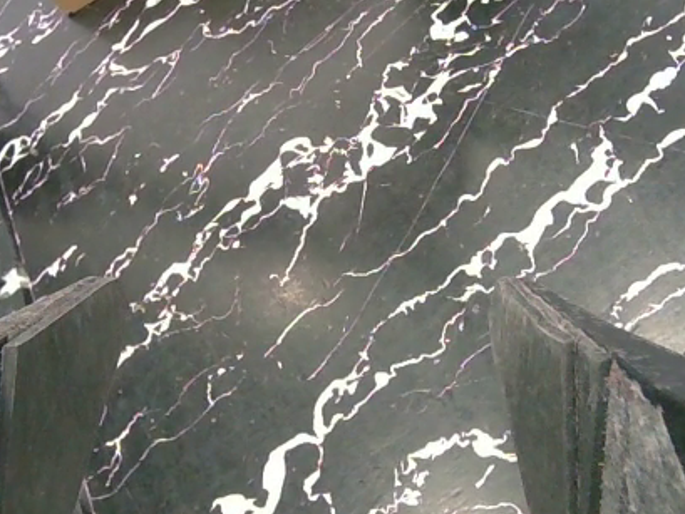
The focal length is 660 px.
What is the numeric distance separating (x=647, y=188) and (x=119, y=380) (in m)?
0.30

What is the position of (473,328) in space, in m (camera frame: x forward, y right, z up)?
(0.304, 0.060, -0.033)

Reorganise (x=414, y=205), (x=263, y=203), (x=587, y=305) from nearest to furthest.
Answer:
(x=587, y=305)
(x=414, y=205)
(x=263, y=203)

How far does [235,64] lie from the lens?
0.44 metres

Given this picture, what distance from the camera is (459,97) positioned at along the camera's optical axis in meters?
0.35

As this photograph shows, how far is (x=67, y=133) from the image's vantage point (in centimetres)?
49.2

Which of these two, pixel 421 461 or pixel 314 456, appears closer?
pixel 421 461

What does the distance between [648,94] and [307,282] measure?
0.19 meters

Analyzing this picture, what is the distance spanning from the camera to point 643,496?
0.08 m

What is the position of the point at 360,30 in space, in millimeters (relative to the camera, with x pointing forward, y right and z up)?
(398, 11, 139)

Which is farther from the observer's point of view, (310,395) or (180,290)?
(180,290)

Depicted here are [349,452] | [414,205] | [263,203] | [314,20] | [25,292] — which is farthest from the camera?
[25,292]

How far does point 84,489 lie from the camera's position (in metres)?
0.37

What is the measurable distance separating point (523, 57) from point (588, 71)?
3.5 cm

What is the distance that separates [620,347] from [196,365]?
297 millimetres

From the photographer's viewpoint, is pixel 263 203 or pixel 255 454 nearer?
pixel 255 454

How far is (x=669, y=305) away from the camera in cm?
27.2

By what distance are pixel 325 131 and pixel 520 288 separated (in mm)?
266

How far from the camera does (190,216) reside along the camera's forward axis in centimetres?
40.7

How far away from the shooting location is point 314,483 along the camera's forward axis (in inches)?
12.34

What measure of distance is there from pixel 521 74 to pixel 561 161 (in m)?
0.06

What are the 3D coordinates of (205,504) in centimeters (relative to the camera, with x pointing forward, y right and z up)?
(33.4, -6.8, -12.3)

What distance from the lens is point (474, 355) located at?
0.30 m
